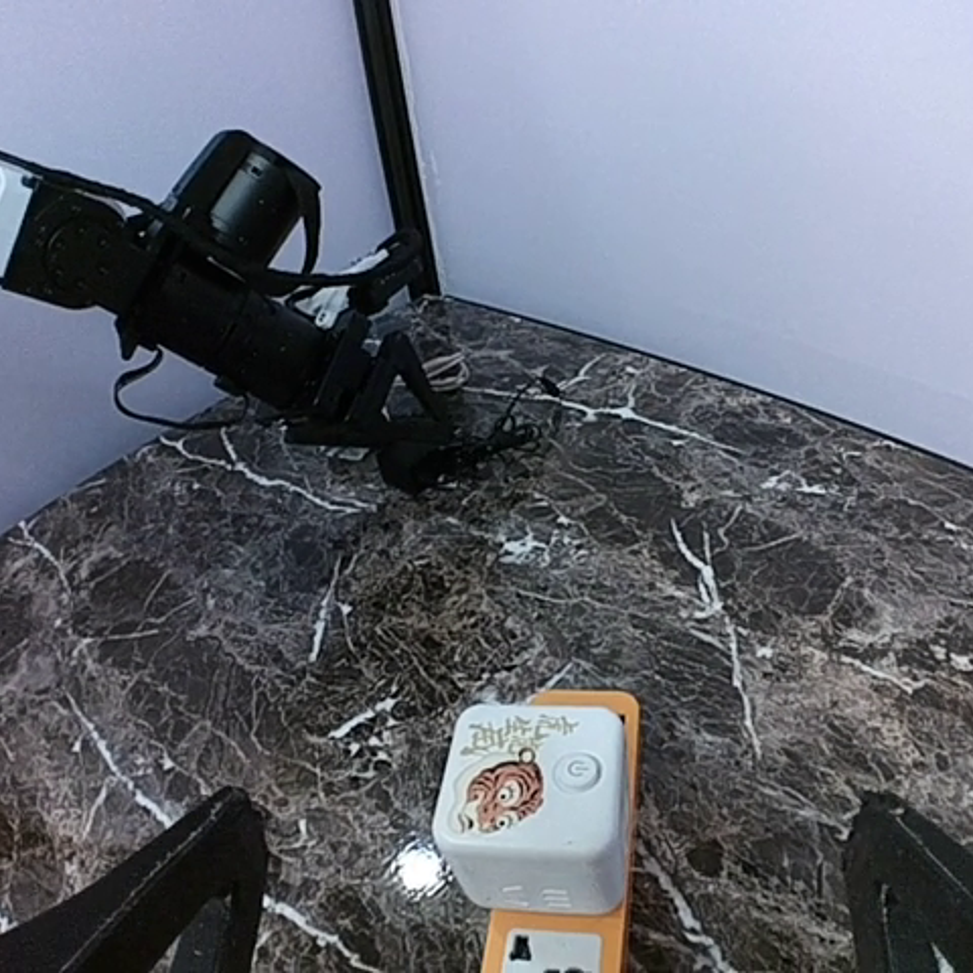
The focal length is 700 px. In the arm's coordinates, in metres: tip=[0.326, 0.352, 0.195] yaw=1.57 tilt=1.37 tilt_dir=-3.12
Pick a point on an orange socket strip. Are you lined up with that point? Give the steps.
Orange socket strip: pixel (609, 927)
Where the gripper would land if lowered vertically: below the picture
Error right in the picture ≈ 0.003 m
Error up in the picture ≈ 0.033 m
Picture right, in the arm's axes = (cos(yaw), sin(yaw)) = (cos(1.57), sin(1.57)) = (0.001, 1.000)
Picture up, in the arm's axes = (-sin(yaw), cos(yaw)) = (-1.000, 0.001)
Move = error right × picture right + error up × picture up = 0.003 × (0.001, 1.000) + 0.033 × (-1.000, 0.001) = (-0.033, 0.003) m
Target = tip + move = (0.326, 0.352) + (-0.033, 0.003) = (0.293, 0.355) m
Distance to move = √((-0.033)² + 0.003²) = 0.033 m
Lined up (within 0.02 m)? 0.033 ≥ 0.02, so no
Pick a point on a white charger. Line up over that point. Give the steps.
White charger: pixel (532, 805)
Where the gripper would land if lowered vertically: below the picture
Error right in the picture ≈ -0.017 m
Error up in the picture ≈ 0.055 m
Picture right, in the arm's axes = (cos(yaw), sin(yaw)) = (cos(1.57), sin(1.57)) = (0.001, 1.000)
Picture up, in the arm's axes = (-sin(yaw), cos(yaw)) = (-1.000, 0.001)
Move = error right × picture right + error up × picture up = -0.017 × (0.001, 1.000) + 0.055 × (-1.000, 0.001) = (-0.055, -0.017) m
Target = tip + move = (0.326, 0.352) + (-0.055, -0.017) = (0.271, 0.335) m
Distance to move = √((-0.055)² + (-0.017)²) = 0.058 m
Lined up to begin with (within 0.02 m)? 0.058 ≥ 0.02, so no
